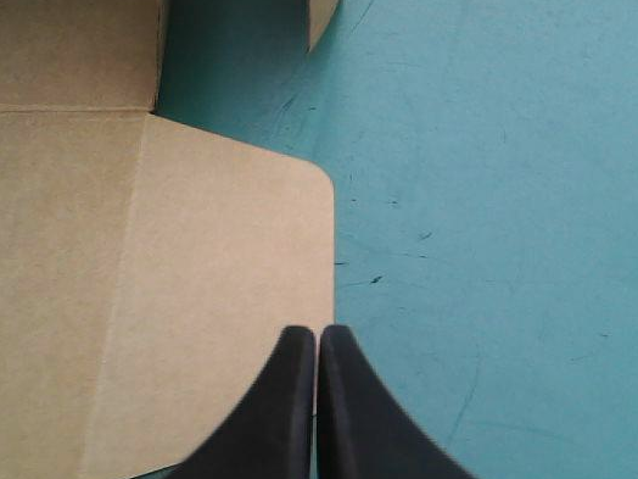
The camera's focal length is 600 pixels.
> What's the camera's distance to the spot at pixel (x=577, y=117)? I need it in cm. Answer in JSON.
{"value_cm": 32.1}
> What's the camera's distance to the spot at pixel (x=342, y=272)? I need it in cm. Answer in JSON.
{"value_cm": 28.1}
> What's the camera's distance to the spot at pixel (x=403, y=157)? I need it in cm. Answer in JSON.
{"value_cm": 30.7}
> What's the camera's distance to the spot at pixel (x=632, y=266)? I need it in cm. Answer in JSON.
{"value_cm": 28.9}
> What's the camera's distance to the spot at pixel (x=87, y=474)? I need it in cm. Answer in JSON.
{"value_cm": 24.0}
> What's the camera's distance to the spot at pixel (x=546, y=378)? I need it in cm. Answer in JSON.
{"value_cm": 26.7}
